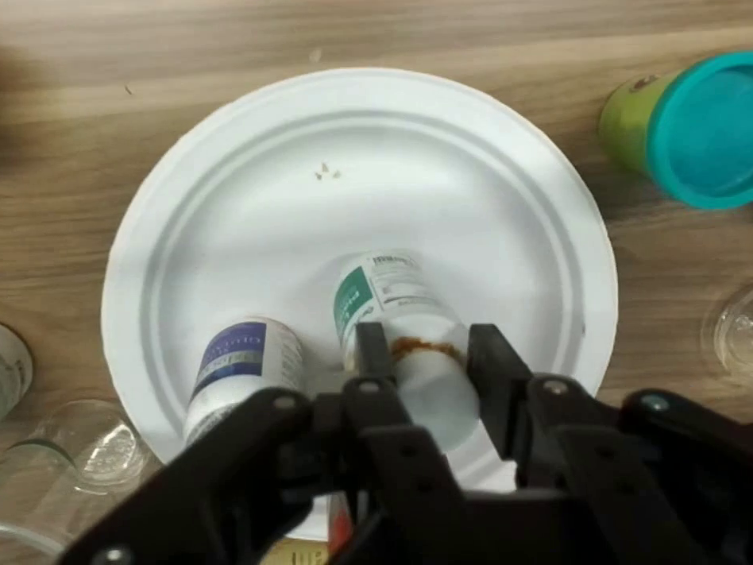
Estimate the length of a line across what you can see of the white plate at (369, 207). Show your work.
Actual size ≈ 20.2 cm
Edge pixels: (104, 289), (596, 209)
Apparent size = sqrt((596 - 104)^2 + (289 - 209)^2) = 498 px
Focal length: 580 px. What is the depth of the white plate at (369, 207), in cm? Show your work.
Depth = focal length * actual size / apparent size = 580 * 20.2 / 498 = 23.5 cm
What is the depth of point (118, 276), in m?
0.236
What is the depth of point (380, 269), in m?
0.216
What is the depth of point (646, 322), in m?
0.271
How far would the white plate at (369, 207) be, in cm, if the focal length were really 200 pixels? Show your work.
Depth = focal length * actual size / apparent size = 200 * 20.2 / 498 = 8.1 cm
